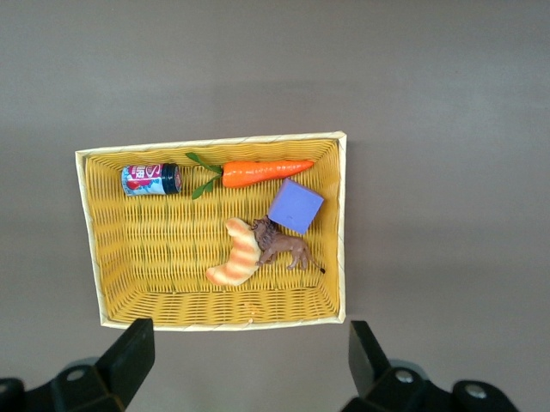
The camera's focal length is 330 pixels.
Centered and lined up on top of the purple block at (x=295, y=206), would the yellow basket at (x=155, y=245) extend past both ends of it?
Yes.

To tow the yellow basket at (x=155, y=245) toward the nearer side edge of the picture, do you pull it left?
Yes.

